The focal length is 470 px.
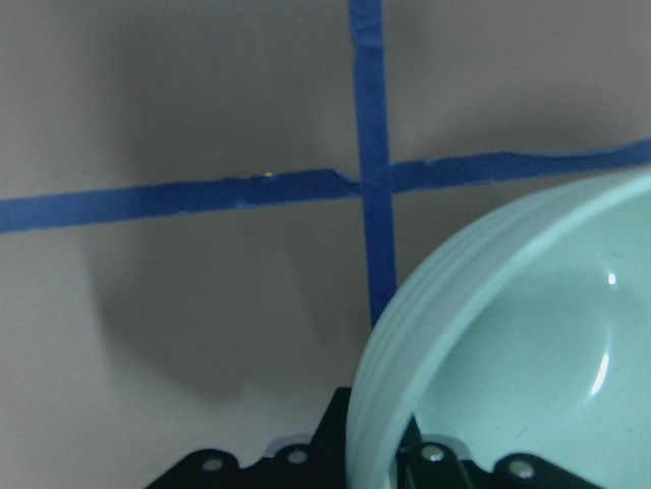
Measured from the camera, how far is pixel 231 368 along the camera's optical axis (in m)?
0.174

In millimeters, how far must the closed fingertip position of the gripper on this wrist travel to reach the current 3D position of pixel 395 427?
46

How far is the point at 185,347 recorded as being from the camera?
0.560 ft

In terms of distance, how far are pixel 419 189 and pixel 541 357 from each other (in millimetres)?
80

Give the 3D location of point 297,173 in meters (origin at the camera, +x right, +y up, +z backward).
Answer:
(-0.011, 0.025, -0.162)

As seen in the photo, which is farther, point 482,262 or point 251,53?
point 251,53

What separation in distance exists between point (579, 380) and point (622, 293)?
0.122 ft

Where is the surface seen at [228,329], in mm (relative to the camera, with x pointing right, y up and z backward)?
(-36, -30, -170)

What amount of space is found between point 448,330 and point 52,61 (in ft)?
0.473

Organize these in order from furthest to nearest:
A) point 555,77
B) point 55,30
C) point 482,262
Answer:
1. point 555,77
2. point 55,30
3. point 482,262

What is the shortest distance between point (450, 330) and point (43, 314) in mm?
137

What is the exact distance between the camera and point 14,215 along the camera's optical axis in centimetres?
15.4

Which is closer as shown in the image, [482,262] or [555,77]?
[482,262]

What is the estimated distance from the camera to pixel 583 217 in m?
0.122

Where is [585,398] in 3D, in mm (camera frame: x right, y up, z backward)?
(101, -60, -184)

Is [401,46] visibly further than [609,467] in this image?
No

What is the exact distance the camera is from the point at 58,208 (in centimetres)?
15.5

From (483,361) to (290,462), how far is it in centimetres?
9.3

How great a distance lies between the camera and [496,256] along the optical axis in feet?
0.390

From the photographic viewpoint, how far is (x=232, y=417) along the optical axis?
179 mm

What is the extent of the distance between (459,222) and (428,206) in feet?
0.046

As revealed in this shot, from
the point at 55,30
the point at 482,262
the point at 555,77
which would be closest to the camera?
the point at 482,262

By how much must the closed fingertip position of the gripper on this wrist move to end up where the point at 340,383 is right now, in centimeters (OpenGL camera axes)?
(-0.8, 0.4, -2.3)

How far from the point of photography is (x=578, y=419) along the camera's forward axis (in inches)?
7.25

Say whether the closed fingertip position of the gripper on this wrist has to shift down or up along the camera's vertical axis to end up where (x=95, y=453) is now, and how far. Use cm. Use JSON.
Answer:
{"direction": "down", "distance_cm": 1.9}

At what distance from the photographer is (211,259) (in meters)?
0.164

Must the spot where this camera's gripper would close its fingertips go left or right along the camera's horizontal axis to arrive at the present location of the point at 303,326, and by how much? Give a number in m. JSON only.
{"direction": "left", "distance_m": 0.022}
